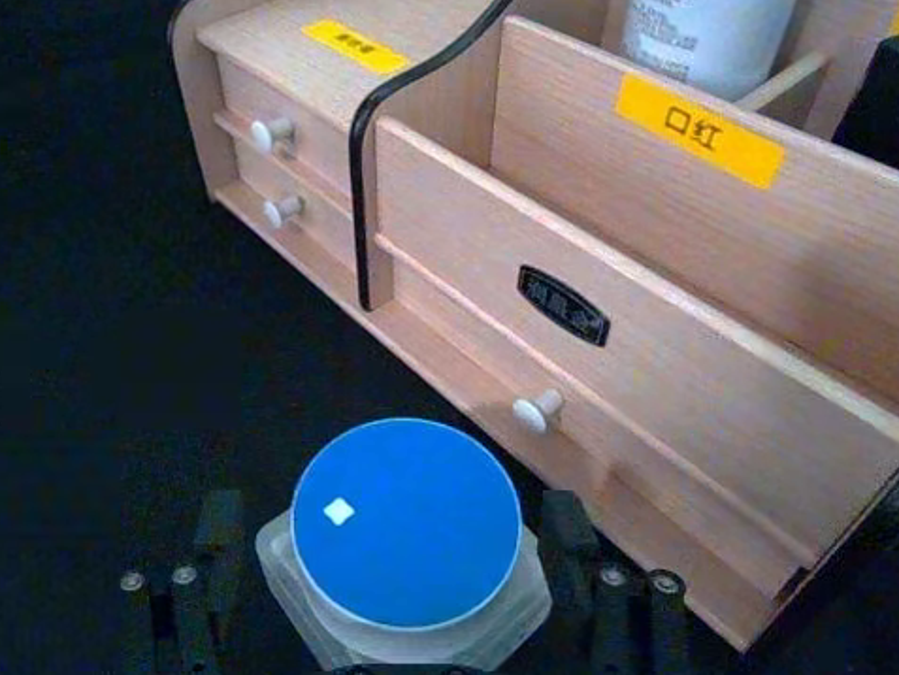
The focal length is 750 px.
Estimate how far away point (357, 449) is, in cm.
18.5
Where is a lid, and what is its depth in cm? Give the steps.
Pixel: (406, 515)
Opposite edges: (293, 525), (521, 525)
Span in pixels = 521 - 293 = 228 px
Real span ≈ 5.2 cm
Depth = focal length × real span / span in pixels = 750 × 5.2 / 228 = 17.1 cm
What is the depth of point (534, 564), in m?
0.182
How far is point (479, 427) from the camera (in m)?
0.253
